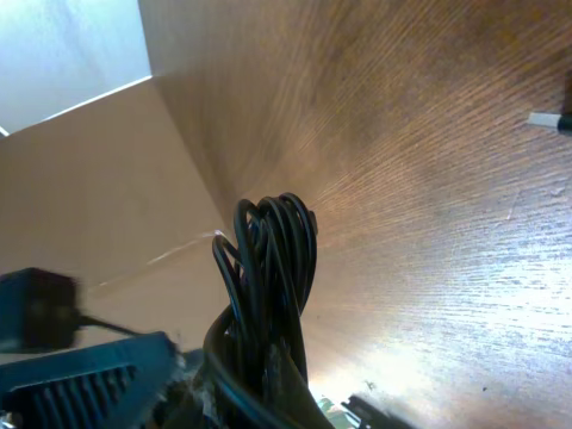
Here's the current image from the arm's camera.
1. Work out how far pixel x=151, y=321 is from pixel x=378, y=271. Report lengths in centimetres.
66.8 centimeters
2. What's the depth of pixel x=182, y=325 in this frame, in centimetres?
84.6 centimeters
3. How far does pixel x=385, y=349 lie from the point of view of this shot, in centimetres?
36.9 centimeters
4. I want to know how far pixel x=151, y=321 is from the camera. Report lengths in centimetres.
83.3 centimeters
5. Does pixel x=212, y=174 lie beyond 100 centimeters of the camera? Yes or no?
no
6. How far does the camera sit from pixel x=378, y=271, in centimetres?
30.9 centimeters
7. nearer the camera? pixel x=149, y=322 or pixel x=377, y=123
pixel x=377, y=123
